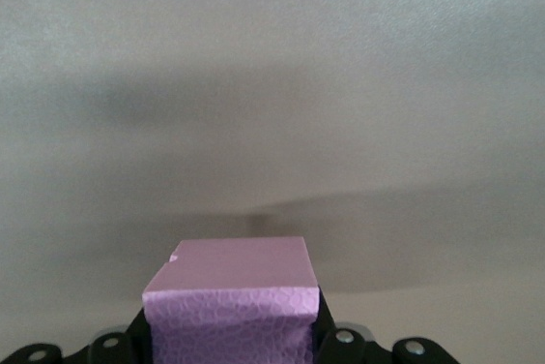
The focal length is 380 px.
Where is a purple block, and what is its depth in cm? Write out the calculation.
Pixel: (232, 306)
Endpoints: (145, 315), (316, 315)
Apparent size = 316 − 145 = 171 px
True size ≈ 5.7 cm
Distance = focal length × true size / apparent size = 380 × 5.7 / 171 = 12.7 cm
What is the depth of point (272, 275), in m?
0.131
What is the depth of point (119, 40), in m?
0.197
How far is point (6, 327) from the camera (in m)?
0.265
